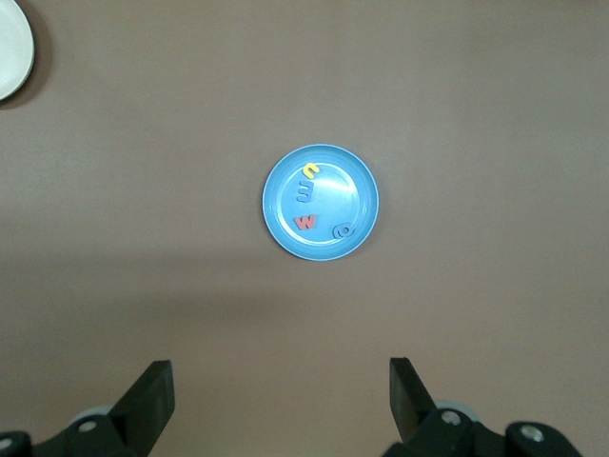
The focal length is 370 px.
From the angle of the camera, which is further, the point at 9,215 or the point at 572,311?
the point at 572,311

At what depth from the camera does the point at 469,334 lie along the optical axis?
669 millimetres

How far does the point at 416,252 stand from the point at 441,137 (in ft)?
0.68

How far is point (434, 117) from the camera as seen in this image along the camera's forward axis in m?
0.64

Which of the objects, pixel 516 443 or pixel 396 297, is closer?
pixel 516 443

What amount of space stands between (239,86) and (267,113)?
6.7cm

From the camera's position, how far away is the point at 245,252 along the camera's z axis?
64.7 centimetres

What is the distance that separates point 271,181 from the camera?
2.031 ft

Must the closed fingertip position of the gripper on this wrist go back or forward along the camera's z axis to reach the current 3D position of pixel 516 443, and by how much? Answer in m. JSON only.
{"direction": "back", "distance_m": 0.071}

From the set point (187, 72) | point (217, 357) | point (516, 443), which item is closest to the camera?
point (516, 443)

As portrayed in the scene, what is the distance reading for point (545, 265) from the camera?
66.3 centimetres

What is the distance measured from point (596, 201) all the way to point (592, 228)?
0.05 meters

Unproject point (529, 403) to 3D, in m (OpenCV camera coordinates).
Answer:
(0.418, 0.325, 0.684)

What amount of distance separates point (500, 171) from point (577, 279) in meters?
0.25

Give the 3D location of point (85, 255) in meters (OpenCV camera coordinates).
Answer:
(-0.388, 0.045, 0.640)

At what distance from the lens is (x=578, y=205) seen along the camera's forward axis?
65.5cm

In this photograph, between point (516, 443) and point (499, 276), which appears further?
point (499, 276)

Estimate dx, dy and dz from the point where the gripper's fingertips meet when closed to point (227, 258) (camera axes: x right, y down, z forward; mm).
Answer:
(-127, -10, 483)

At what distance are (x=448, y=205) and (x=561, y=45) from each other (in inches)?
13.20

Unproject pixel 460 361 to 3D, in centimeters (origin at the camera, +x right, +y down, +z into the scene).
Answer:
(28.2, 24.2, 67.3)

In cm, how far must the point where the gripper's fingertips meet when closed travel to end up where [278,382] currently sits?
55.0

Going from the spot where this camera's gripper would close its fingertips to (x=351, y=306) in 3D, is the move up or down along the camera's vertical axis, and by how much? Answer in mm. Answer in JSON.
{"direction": "down", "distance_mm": 76}

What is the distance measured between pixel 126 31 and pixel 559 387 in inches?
39.38

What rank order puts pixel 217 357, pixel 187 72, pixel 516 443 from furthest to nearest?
pixel 217 357, pixel 187 72, pixel 516 443

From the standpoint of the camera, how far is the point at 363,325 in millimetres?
663

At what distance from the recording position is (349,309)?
2.165 feet

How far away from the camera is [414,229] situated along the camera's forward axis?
65.1cm
